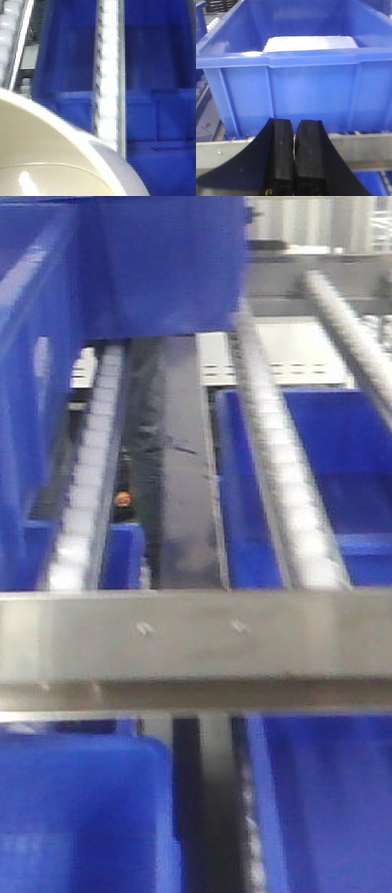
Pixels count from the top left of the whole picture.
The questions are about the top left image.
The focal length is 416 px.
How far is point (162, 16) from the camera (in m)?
1.138
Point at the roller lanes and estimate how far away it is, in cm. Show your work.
Pixel: (108, 60)
Edges: (96, 64), (125, 64)
Size in the image = 125 − 96 = 29 px
Physical size ≈ 3.8 cm
Depth = focal length × physical size ÷ size in the image = 416 × 3.8 ÷ 29 = 54.5 cm
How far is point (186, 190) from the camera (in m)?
0.954
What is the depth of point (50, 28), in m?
0.945
